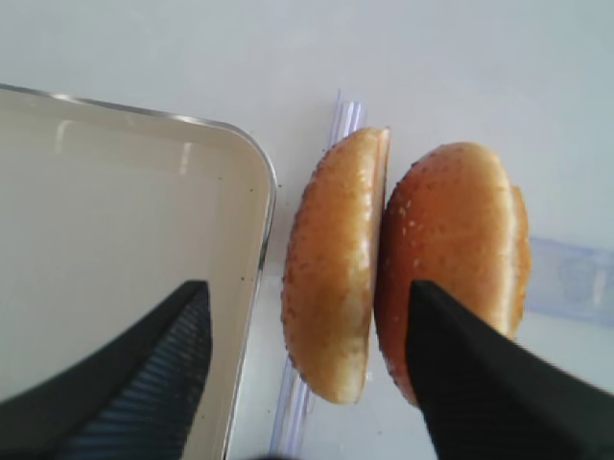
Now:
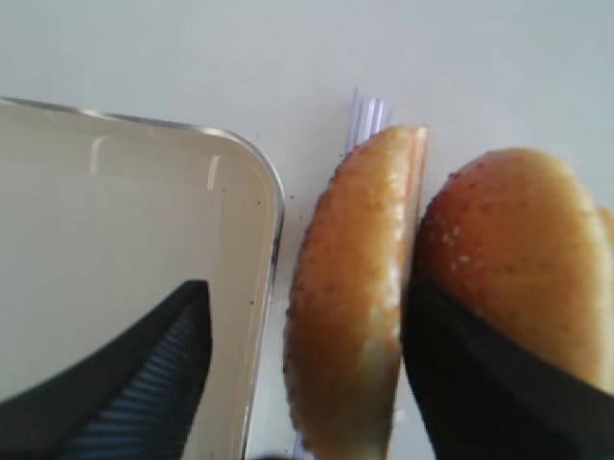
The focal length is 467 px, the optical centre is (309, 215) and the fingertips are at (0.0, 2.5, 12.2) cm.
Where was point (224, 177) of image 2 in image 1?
[220, 166]
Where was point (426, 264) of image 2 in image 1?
[386, 232]
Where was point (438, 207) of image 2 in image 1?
[400, 189]
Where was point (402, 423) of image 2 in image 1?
[370, 381]
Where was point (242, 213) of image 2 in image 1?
[237, 198]
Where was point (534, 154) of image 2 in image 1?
[472, 146]
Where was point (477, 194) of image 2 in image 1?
[426, 175]
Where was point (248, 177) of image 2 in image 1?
[243, 166]
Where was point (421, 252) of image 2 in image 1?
[385, 225]
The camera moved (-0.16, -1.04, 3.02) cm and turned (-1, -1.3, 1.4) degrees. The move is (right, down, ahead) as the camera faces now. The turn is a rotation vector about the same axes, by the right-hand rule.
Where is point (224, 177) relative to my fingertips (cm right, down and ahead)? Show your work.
Match in image 1: (220, 166)
Lens distortion: small
Corrected for the turn = (220, 166) rotated by (1, 1.3, -1.4) degrees = (230, 160)
Shift in y = 160 - 177 = -17 px
Pixels from centre = 160 - 215 = -55 px
Depth = (focal length × move down - pixels from centre × move ahead) / shift = (467 × (-1.04) - (-55) × 3.02) / (-17) = (-485.68 - (-166.1)) / (-17) = -319.58 / (-17) = 18.8 cm
Right of the camera = (x - centre x) × depth / focal length = (224 - 309) × 18.8 / 467 = -3.4 cm
Down from the camera = (y - centre y) × depth / focal length = (177 - 215) × 18.8 / 467 = -1.5 cm
From the fingertips = (right, down, depth) - fingertips = (-3.4, -1.5, 18.8) - (0.0, 2.5, 12.2) = (-3.4, -4.0, 6.6) cm
Between the fingers? no
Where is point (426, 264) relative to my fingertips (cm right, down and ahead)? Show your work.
Match in image 1: (386, 232)
Lens distortion: small
Corrected for the turn = (386, 232) rotated by (1, 1.3, -1.4) degrees = (397, 222)
Shift in y = 222 - 264 = -42 px
Pixels from centre = 222 - 215 = 7 px
Depth = (focal length × move down - pixels from centre × move ahead) / shift = (467 × (-1.04) - 7 × 3.02) / (-42) = (-485.68 - 21.14) / (-42) = -506.82 / (-42) = 12.1 cm
Right of the camera = (x - centre x) × depth / focal length = (426 - 309) × 12.1 / 467 = 3.0 cm
Down from the camera = (y - centre y) × depth / focal length = (264 - 215) × 12.1 / 467 = 1.3 cm
From the fingertips = (right, down, depth) - fingertips = (3.0, 1.3, 12.1) - (0.0, 2.5, 12.2) = (3.0, -1.2, -0.1) cm
Between the fingers? maybe
